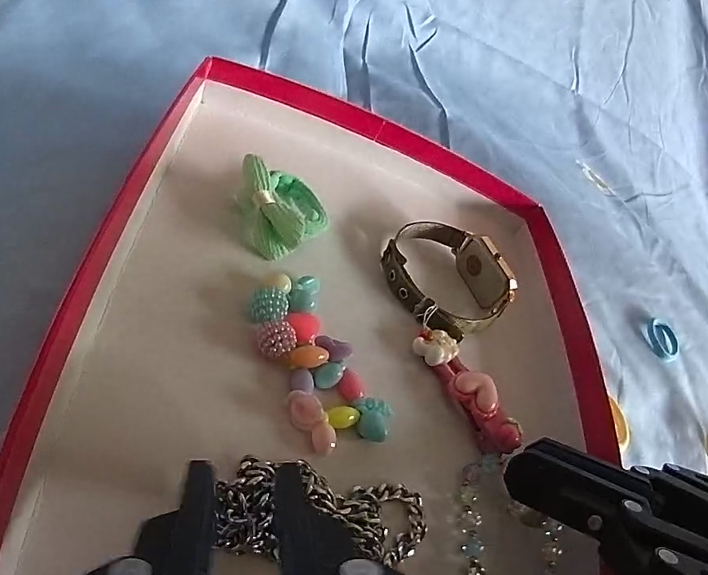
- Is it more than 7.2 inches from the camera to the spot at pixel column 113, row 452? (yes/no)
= No.
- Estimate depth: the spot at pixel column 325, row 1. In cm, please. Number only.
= 37.2
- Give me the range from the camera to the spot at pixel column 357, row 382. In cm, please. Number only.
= 16.5
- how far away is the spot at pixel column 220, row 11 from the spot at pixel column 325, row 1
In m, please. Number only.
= 0.091
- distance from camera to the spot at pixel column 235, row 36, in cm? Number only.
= 33.7
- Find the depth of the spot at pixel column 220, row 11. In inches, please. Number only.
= 13.2
